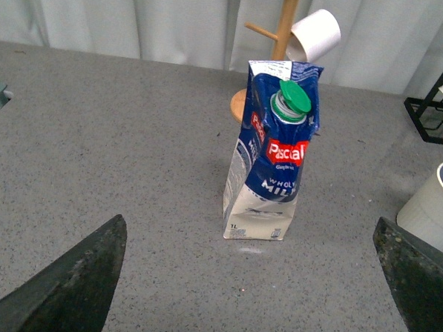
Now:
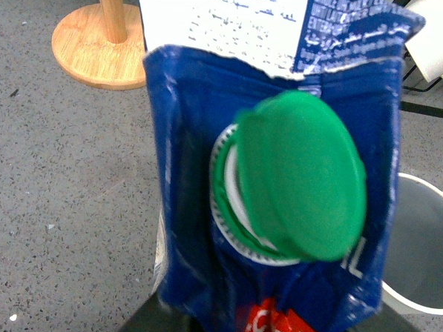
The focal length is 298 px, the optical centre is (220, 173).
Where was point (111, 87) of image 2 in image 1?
hidden
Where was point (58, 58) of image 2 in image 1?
[238, 116]
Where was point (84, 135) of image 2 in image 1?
hidden
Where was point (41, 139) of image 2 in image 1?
hidden
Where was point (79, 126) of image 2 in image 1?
hidden
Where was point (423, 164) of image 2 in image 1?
out of view
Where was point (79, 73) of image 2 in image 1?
hidden
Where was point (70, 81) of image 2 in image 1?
hidden
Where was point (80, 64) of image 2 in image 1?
hidden
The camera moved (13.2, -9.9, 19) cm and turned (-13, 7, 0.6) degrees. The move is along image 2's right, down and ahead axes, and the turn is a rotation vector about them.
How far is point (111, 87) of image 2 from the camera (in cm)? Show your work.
In image 1: hidden, so can't triangulate
Depth by eye ≈ 29.6 cm
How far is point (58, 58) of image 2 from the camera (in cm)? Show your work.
In image 1: (238, 116)
Lens distortion: small
Without the rotation = (238, 116) rotated by (13, -7, -0.6) degrees = (200, 41)
Shift in x = 200 - 58 = 142 px
Pixels from centre = 200 - 220 = -20 px
Depth = (focal length * move right - pixels from centre * move ahead) / shift = (298 * 13.2 - (-20) * 19) / 142 = (3933.6 - (-380)) / 142 = 4313.6 / 142 = 30.4 cm
